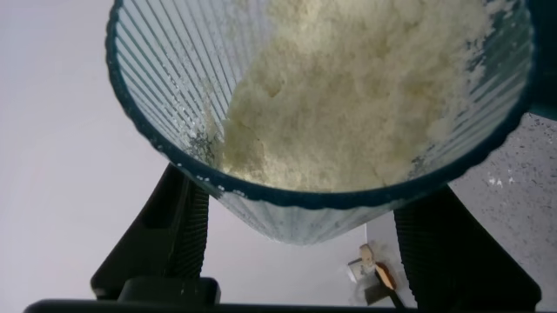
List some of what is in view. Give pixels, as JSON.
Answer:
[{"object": "cup", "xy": [174, 69]}]

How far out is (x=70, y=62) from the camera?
0.472 meters

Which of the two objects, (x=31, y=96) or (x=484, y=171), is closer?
(x=484, y=171)

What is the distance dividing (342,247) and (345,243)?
0.020 metres

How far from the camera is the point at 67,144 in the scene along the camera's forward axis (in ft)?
1.760

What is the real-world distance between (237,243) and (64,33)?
64.7 cm

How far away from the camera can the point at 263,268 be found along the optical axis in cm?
95.8

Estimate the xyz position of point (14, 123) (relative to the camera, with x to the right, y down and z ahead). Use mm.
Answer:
(-449, -56, 483)

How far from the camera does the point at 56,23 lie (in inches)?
17.10

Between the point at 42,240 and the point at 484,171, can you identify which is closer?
the point at 484,171

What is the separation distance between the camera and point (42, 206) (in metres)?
0.579

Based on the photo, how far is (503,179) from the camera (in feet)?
0.875

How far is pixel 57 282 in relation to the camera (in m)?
0.699

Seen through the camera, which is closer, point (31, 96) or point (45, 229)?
point (31, 96)

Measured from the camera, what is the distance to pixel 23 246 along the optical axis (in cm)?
61.1

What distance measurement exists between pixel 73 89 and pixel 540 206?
0.661 meters

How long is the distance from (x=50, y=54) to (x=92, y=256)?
1.617 feet

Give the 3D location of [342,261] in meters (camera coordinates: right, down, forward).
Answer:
(0.286, 0.437, 1.156)
